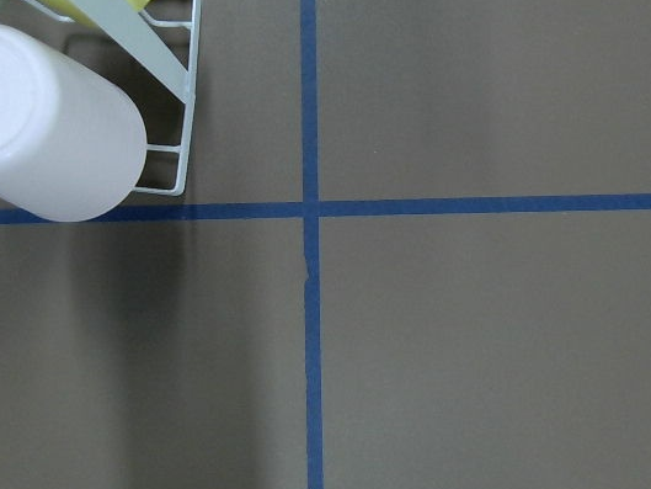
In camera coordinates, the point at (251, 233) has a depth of 14 inches.
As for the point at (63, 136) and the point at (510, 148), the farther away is the point at (510, 148).
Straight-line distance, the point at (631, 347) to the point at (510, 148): 6 inches.
